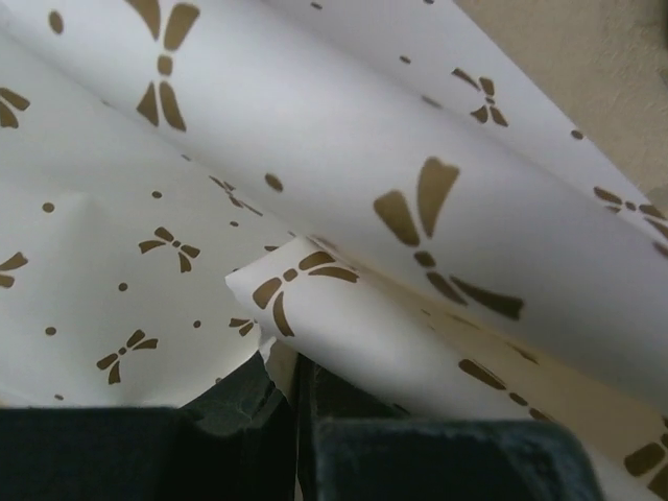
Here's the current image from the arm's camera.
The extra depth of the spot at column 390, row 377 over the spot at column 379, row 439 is two inches.
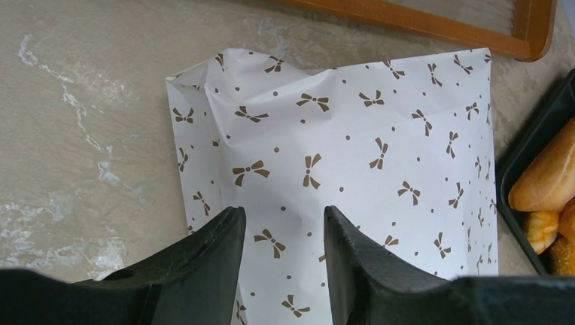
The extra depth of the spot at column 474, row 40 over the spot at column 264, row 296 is six inches.
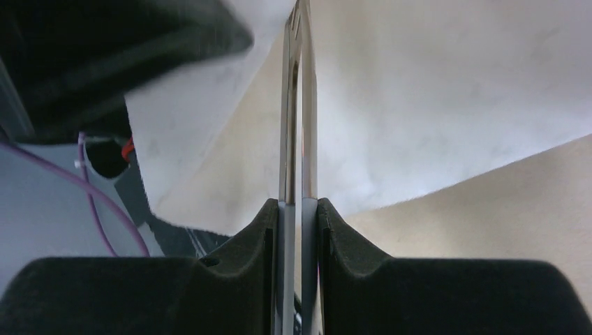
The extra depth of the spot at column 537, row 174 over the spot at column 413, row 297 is seven inches.
